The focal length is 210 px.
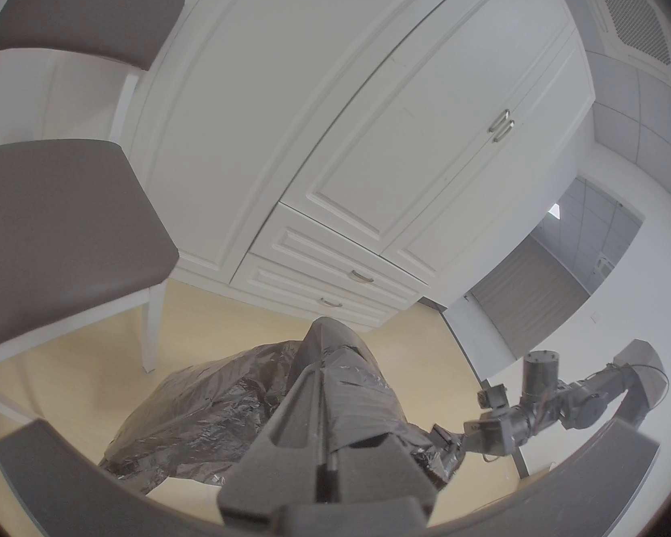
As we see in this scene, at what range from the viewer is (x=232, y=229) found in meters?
0.537

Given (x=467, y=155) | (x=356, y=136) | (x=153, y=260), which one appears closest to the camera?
(x=153, y=260)

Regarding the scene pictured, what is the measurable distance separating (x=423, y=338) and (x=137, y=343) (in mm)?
1761

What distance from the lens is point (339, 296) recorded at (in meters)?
0.845

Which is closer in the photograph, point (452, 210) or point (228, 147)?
point (228, 147)

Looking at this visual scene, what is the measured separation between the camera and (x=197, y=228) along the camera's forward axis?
506mm

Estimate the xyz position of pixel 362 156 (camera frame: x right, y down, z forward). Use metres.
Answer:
(0.071, -0.278, 0.481)

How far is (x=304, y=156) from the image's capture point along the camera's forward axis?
0.449 meters

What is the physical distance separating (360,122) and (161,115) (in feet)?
1.477

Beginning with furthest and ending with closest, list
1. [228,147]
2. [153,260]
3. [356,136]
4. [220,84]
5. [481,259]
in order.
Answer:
[481,259] → [356,136] → [228,147] → [220,84] → [153,260]

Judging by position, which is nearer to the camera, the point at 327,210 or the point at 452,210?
the point at 327,210

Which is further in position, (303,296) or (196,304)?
(303,296)

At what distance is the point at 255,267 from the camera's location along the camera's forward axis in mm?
651

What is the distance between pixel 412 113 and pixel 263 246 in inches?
21.42

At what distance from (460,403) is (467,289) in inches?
49.44

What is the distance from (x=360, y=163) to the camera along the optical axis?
49.2 centimetres

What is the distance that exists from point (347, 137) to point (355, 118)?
46 mm

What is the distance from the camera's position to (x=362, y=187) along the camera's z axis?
541 mm

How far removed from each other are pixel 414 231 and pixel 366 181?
270 millimetres

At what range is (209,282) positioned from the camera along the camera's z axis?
65.7 cm

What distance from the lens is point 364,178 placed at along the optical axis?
20.60 inches

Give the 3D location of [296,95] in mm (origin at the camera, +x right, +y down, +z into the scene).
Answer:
(-78, -361, 350)

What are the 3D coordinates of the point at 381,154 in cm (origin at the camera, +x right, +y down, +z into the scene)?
(12.1, -28.9, 48.4)
